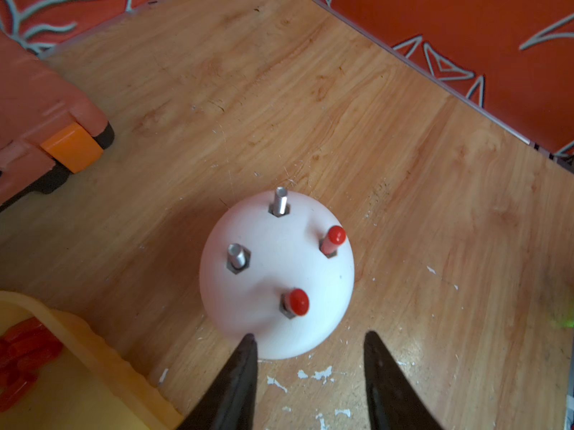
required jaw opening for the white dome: 10.0 centimetres
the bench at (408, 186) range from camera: 32.9 centimetres
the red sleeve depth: 11.7 centimetres
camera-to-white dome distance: 14.6 centimetres
